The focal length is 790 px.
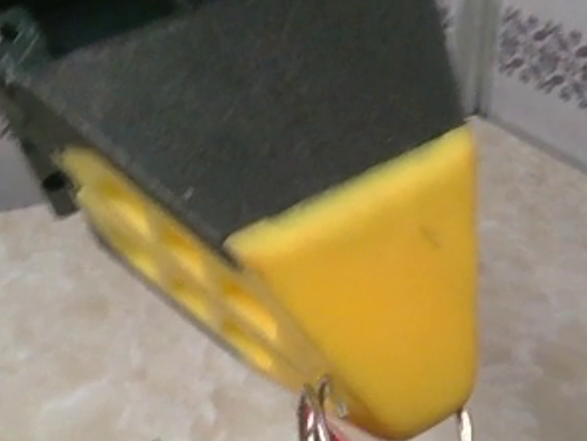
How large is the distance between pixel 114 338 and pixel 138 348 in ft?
0.067

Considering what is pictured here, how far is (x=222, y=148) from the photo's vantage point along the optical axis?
94 millimetres

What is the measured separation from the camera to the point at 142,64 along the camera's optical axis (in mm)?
97

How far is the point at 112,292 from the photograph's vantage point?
541 millimetres

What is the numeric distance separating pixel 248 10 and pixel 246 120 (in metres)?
0.016

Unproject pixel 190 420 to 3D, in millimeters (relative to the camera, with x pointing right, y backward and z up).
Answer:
(-56, -431, -108)

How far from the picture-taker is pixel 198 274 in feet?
0.359

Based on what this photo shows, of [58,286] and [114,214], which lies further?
[58,286]

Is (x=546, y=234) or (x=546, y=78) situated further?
(x=546, y=78)

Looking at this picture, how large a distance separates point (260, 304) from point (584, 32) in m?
0.704

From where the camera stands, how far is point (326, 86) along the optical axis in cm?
9.8

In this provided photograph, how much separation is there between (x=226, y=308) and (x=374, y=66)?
0.039 m

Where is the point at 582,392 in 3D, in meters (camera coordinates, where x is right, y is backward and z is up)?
(0.166, -0.444, -0.099)

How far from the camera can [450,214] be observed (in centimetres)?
9.8

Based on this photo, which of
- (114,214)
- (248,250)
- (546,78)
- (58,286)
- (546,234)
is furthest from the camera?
(546,78)

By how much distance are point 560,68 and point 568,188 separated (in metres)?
0.147

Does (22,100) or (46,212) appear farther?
(46,212)

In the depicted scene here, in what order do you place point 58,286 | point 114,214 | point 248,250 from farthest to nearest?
point 58,286
point 114,214
point 248,250

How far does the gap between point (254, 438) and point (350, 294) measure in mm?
341

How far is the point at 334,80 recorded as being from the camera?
9.8 centimetres

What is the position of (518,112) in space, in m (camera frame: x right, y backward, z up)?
(0.239, -0.824, 0.115)

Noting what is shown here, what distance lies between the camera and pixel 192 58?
98 millimetres

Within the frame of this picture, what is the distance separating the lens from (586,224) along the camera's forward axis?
61.6 cm
